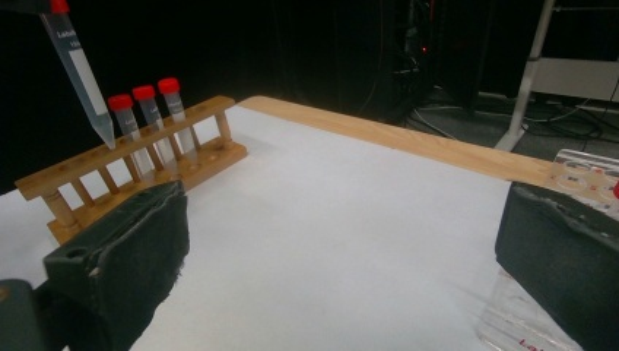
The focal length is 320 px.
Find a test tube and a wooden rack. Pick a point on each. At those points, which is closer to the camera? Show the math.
Test tube: pixel (168, 85), depth: about 35.1 cm
Wooden rack: pixel (219, 152), depth: about 44.7 cm
Depths: 35.1 < 44.7
Closer to the camera: test tube
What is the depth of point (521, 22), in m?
1.674
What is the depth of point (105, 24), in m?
0.994
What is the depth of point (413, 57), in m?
1.876
